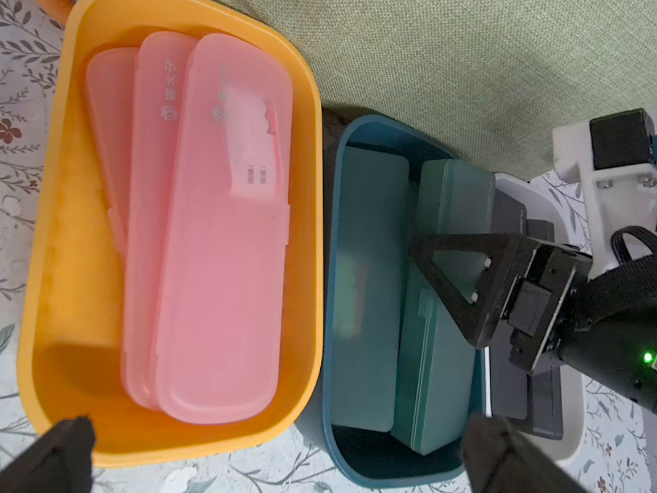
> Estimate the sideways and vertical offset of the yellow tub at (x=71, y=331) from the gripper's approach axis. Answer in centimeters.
12.7 to the left, 8.1 down
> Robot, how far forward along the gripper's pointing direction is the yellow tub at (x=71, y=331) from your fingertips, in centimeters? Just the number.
12.2
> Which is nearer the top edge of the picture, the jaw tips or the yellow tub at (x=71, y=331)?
the yellow tub at (x=71, y=331)
